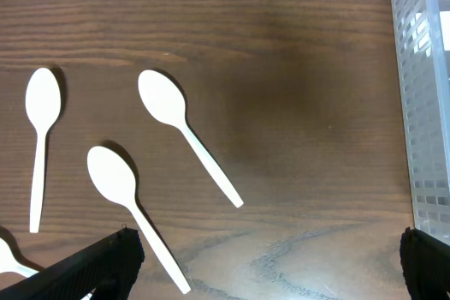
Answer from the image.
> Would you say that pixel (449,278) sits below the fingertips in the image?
yes
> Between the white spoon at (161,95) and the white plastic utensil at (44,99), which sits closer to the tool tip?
white spoon
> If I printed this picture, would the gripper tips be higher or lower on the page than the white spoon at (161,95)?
lower
